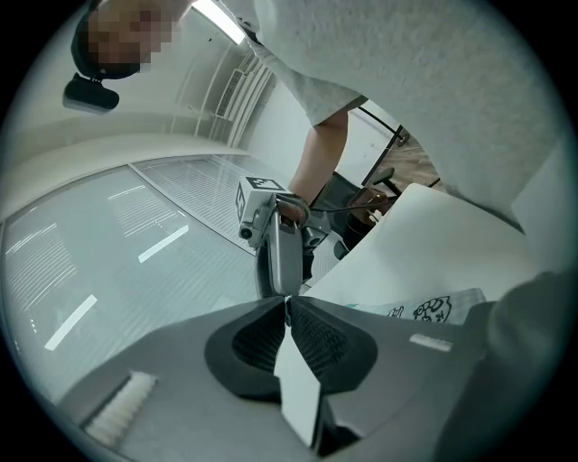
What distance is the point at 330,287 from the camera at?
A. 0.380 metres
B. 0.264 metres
A. 0.380 metres
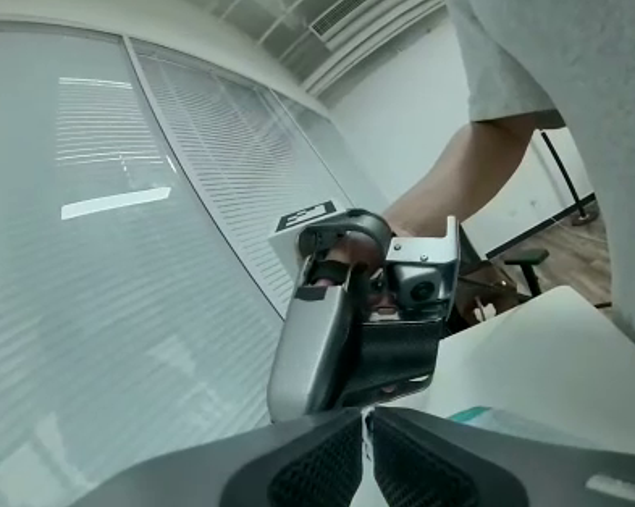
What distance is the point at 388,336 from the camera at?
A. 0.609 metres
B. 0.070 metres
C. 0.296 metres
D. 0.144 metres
D. 0.144 metres
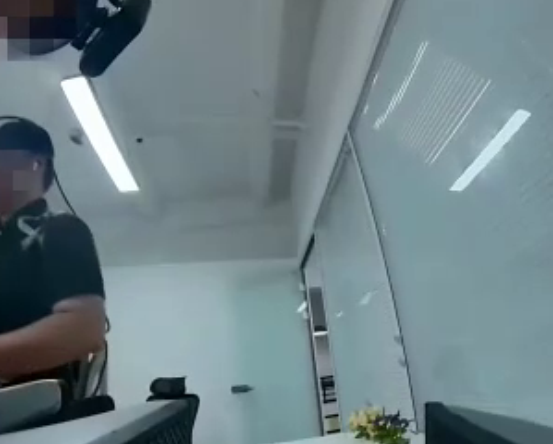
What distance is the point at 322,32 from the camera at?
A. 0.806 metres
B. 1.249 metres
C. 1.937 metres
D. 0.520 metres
C. 1.937 metres
